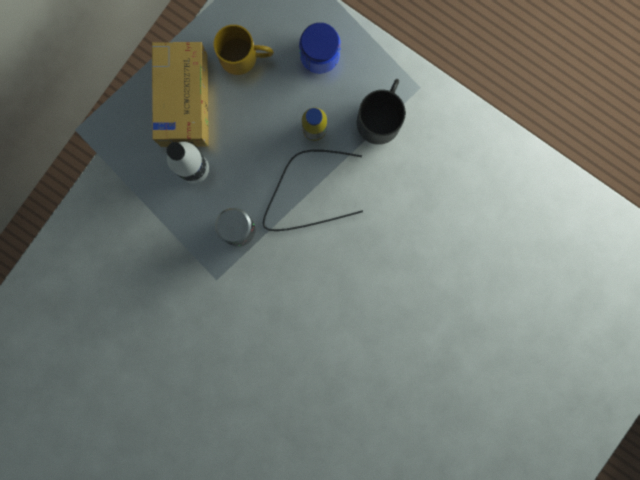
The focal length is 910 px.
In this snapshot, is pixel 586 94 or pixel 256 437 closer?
pixel 256 437

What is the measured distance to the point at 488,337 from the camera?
176.7 cm

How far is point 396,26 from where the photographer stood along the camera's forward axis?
2.563 metres

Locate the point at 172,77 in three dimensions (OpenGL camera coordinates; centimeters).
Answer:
(-27.6, 30.4, -169.7)

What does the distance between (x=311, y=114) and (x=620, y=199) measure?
0.636 metres

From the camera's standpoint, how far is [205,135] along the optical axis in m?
1.740

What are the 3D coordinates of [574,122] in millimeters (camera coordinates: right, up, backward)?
(714, 330, -2550)

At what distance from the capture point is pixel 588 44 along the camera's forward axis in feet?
8.403

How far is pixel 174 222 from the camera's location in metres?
1.778

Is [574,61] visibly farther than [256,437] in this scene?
Yes

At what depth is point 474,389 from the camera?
1.762 m

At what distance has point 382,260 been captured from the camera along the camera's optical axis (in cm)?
177.5

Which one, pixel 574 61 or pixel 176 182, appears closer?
pixel 176 182

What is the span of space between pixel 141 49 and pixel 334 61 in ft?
3.274

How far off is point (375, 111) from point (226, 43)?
1.061 ft

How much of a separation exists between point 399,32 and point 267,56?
894mm

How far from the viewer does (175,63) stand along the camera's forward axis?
169.8cm
